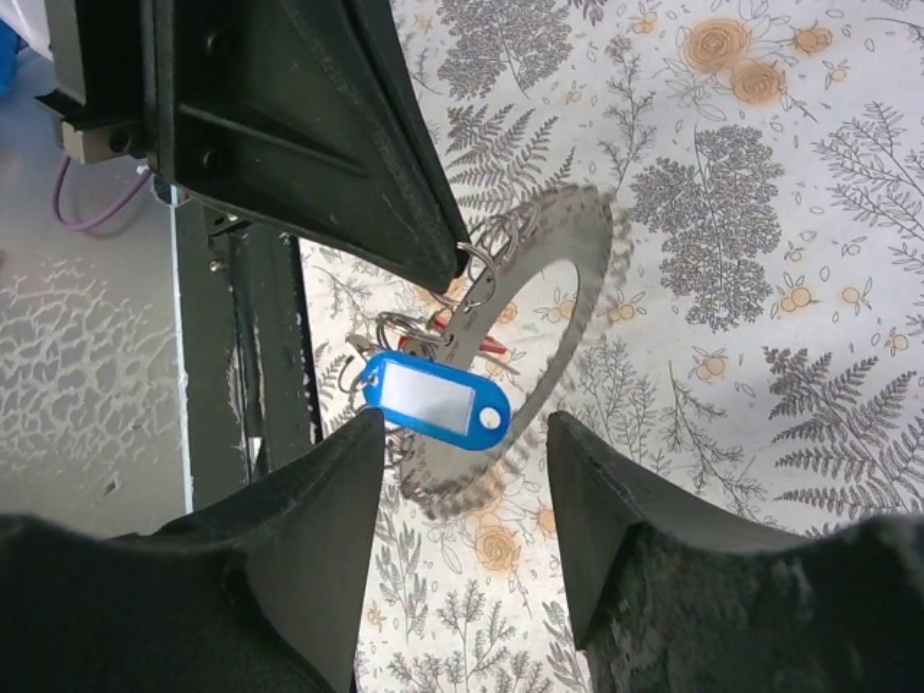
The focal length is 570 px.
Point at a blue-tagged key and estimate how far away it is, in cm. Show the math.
Location: (438, 400)
Endpoints: (361, 375), (509, 425)
Span in pixels = √((509 - 361)² + (425 - 375)²) = 156 px
True span ≈ 4.5 cm
Distance = focal length · true span / span in pixels = 570 · 4.5 / 156 = 16.4 cm
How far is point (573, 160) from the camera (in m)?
0.387
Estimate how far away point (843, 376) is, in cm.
30.1
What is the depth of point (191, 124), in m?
0.142
